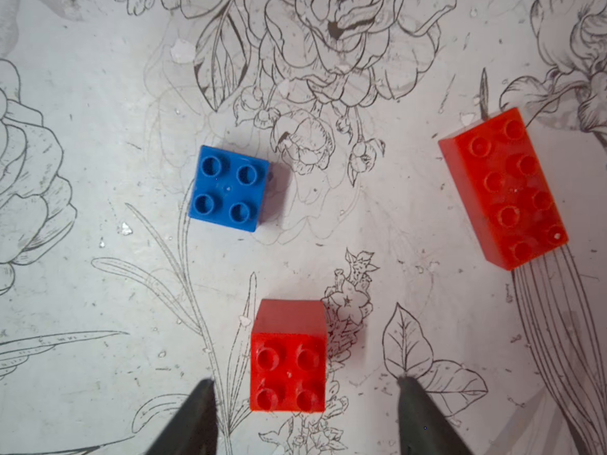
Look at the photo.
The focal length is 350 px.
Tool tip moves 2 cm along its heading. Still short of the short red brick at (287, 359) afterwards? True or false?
true
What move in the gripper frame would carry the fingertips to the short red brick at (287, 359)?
0.9 cm to the left, 3.0 cm down, 3.8 cm forward
